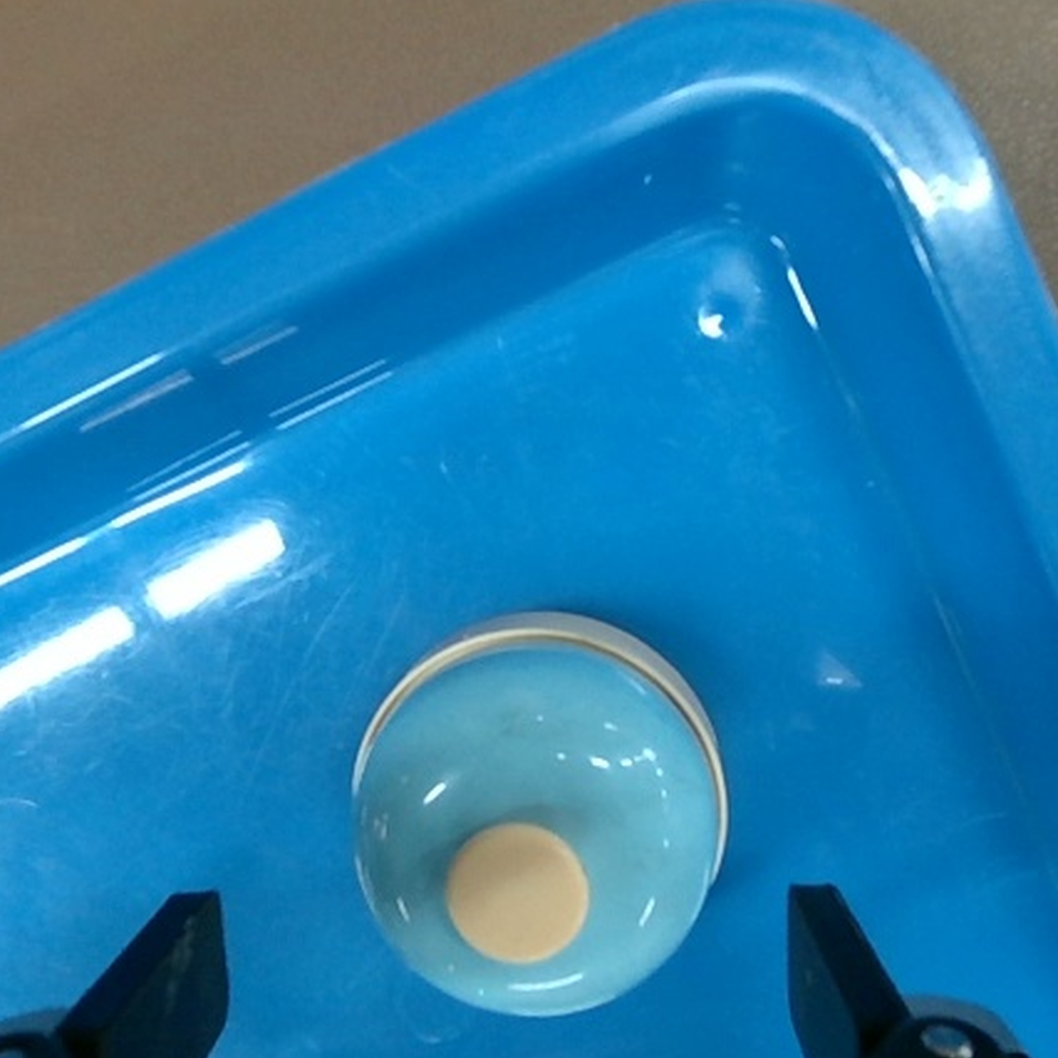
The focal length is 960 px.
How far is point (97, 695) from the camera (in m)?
0.18
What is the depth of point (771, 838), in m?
0.17
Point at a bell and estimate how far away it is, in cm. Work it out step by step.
Location: (541, 816)
Opposite edges: (529, 616), (550, 1014)
Apparent span = √((550 − 529)² + (1014 − 616)²) = 399 px
Actual span ≈ 6.2 cm
Distance from the camera = focal length × actual span ÷ apparent span = 960 × 6.2 ÷ 399 = 14.9 cm
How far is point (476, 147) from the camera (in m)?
0.13
